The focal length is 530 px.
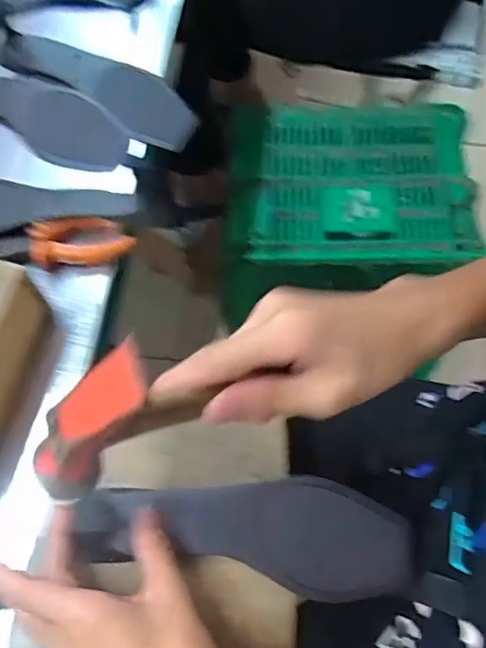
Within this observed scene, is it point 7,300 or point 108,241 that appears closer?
point 7,300

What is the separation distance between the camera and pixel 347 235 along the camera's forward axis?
0.776 metres

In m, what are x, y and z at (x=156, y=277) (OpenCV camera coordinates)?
(-0.187, -0.087, 1.268)

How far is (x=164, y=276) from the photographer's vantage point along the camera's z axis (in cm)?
127.0

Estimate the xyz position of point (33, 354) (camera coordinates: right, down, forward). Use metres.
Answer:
(-0.174, 0.034, 0.469)

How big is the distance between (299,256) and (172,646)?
1.859 feet

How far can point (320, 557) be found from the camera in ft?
1.160

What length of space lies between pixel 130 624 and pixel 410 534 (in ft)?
0.671

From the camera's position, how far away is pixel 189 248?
1250 millimetres

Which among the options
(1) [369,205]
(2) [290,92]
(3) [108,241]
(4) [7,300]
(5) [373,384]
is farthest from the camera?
(2) [290,92]

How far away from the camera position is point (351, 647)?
0.575 metres

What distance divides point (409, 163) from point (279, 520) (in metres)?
0.652

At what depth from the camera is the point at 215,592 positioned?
335 mm

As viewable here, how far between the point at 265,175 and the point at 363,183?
149mm

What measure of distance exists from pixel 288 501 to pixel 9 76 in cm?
53.4

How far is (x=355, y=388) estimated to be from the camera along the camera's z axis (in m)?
0.263

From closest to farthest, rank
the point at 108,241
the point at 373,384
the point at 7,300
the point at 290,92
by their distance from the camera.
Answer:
the point at 373,384, the point at 7,300, the point at 108,241, the point at 290,92

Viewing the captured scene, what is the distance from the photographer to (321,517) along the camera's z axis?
0.366 metres

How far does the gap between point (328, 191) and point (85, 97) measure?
0.372m

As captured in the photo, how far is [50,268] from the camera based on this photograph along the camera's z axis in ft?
1.664

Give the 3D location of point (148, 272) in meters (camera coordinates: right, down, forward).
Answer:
(-0.203, -0.096, 1.265)

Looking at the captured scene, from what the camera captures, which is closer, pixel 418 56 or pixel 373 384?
pixel 373 384

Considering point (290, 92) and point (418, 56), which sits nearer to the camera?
point (418, 56)
